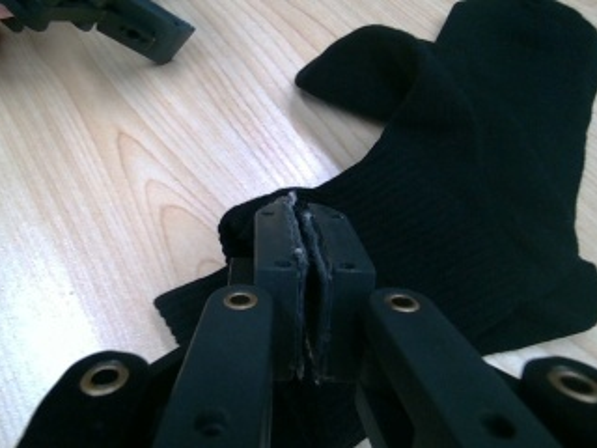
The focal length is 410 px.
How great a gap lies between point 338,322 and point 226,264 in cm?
8.3

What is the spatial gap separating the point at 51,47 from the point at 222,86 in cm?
9.5

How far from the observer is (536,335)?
145mm

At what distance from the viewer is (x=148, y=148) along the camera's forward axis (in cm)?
17.9

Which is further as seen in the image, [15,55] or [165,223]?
[15,55]

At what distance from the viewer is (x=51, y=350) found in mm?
136

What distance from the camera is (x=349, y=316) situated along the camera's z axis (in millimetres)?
79

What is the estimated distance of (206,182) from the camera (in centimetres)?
17.4

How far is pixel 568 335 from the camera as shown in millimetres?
149

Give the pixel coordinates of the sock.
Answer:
(485,176)

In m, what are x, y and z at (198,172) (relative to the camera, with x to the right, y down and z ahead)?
(-0.044, -0.023, 0.176)

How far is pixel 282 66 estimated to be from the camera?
0.691ft

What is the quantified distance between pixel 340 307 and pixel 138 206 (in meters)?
0.117

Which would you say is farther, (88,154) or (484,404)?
(88,154)

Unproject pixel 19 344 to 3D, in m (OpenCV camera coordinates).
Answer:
(-0.099, 0.043, 0.135)

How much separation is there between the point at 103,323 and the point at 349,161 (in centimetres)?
12.2

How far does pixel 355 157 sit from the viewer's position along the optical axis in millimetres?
188

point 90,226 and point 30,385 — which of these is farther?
point 90,226
